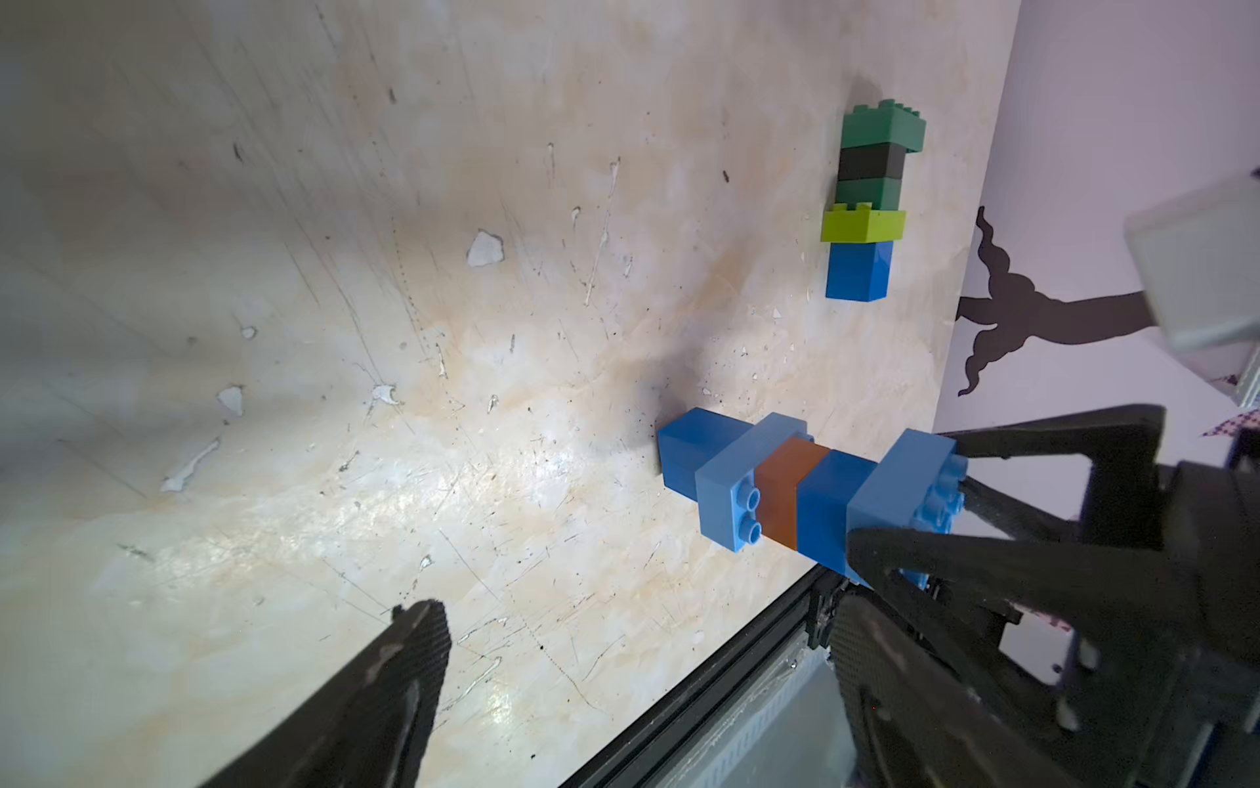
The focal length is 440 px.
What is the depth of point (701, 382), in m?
0.250
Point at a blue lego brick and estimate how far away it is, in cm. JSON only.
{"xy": [728, 496], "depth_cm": 17.9}
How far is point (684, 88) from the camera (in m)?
0.199
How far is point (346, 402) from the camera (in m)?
0.133
